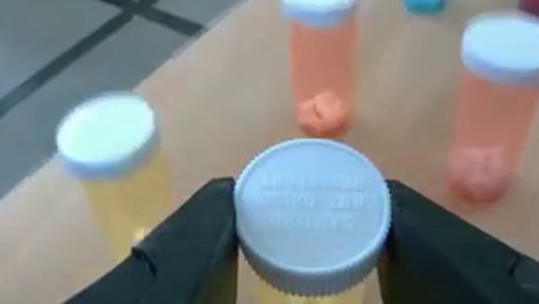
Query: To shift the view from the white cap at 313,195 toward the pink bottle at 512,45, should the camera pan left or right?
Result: right
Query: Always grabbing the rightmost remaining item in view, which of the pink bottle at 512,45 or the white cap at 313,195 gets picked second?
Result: the white cap
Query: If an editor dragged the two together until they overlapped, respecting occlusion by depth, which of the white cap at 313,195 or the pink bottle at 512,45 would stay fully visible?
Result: the white cap
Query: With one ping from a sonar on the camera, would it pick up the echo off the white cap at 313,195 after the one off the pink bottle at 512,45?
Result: no
